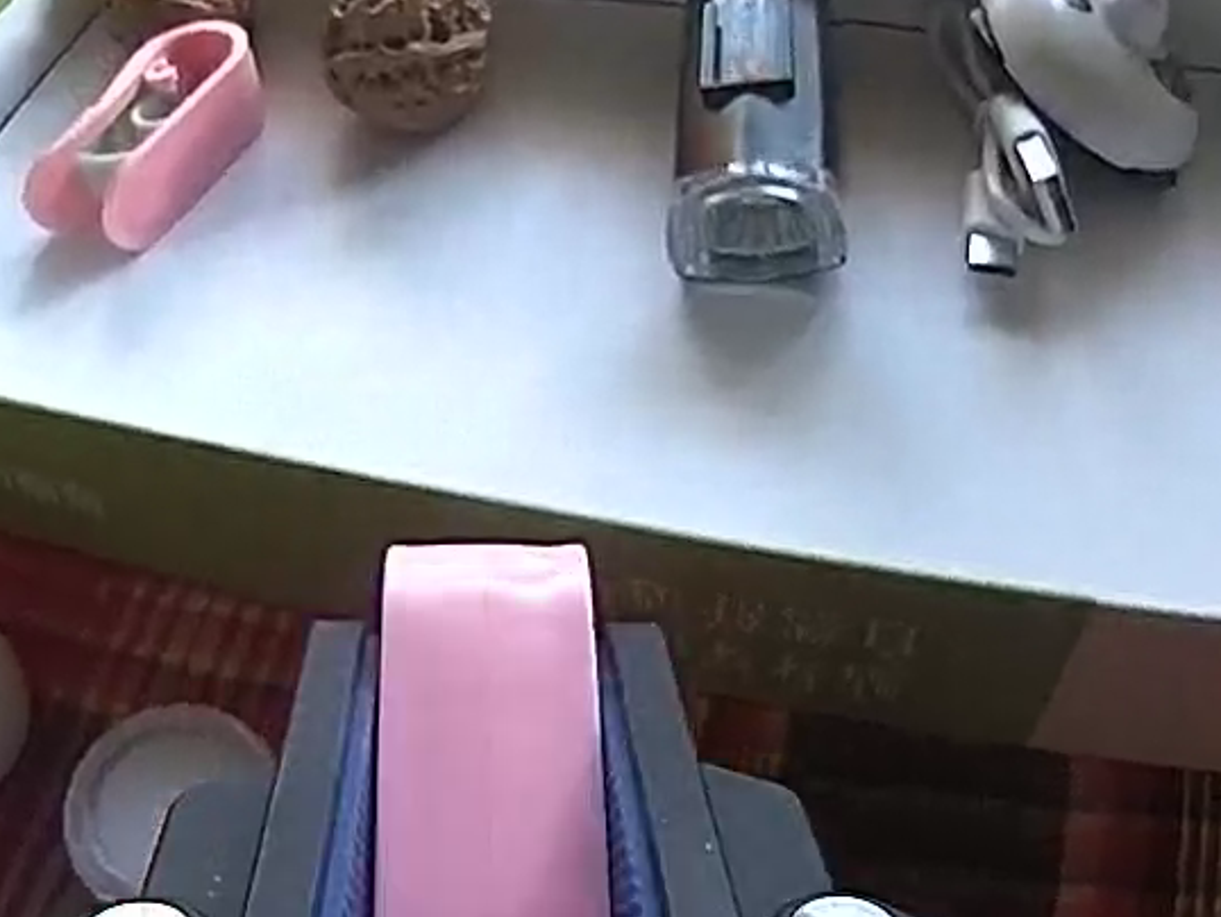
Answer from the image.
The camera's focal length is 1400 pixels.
how big is the pink clip at <182, 110> lengthwise
49 mm
Could you tell me how far apart the white mouse-shaped gadget at <1076, 46> and the pink clip at <182, 110> really are?
152 mm
From the camera, how far is the pink clip at <182, 110>?
238 mm
